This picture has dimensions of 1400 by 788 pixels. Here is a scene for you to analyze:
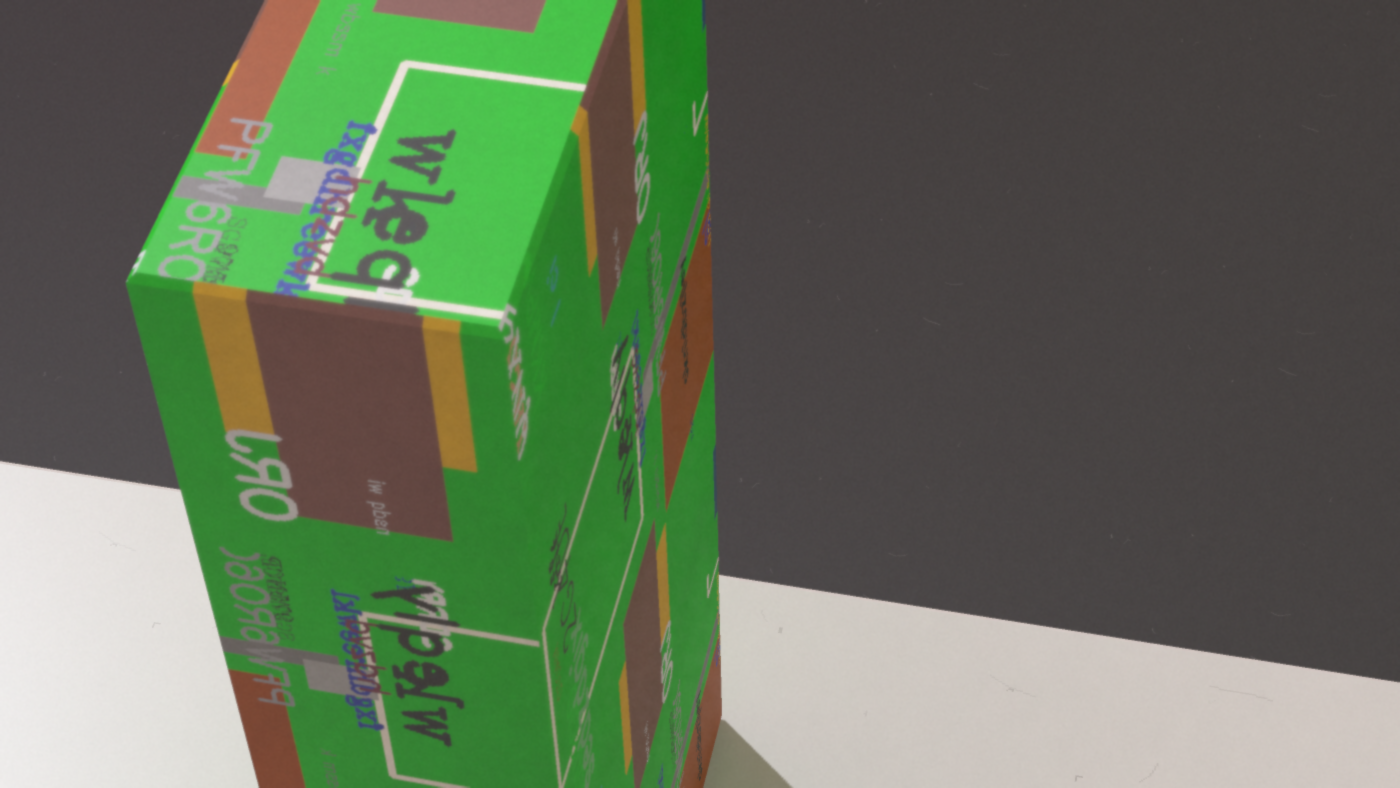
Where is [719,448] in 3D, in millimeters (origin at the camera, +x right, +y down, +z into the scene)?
(10, 28, 1367)

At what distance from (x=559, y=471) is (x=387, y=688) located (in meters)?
0.035

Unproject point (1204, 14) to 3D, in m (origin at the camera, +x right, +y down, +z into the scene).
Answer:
(0.296, -0.223, 1.577)

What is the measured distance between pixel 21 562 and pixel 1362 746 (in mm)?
225

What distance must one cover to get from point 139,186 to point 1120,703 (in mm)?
1144

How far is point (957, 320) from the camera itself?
142.1 cm

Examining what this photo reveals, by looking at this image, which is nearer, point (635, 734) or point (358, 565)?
point (358, 565)

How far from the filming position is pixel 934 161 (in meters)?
1.500

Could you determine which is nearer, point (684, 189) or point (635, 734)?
point (684, 189)

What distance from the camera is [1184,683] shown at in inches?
17.16

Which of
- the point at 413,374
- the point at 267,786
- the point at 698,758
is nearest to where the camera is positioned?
the point at 413,374

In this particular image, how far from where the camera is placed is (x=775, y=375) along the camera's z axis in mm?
1398

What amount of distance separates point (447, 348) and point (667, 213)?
74mm

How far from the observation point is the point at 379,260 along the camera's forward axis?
250mm

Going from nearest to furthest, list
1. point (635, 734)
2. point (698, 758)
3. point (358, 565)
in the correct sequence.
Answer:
point (358, 565)
point (635, 734)
point (698, 758)

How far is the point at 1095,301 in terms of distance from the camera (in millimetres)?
1428

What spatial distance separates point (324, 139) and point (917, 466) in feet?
3.630

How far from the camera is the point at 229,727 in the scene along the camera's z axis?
43.4 centimetres

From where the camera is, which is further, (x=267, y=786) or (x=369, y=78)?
(x=267, y=786)

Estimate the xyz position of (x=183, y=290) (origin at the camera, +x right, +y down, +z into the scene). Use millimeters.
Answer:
(-48, -10, 249)

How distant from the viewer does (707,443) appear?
0.374 m

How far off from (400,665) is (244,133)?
0.204ft

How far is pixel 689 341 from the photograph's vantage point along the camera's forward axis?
13.61 inches
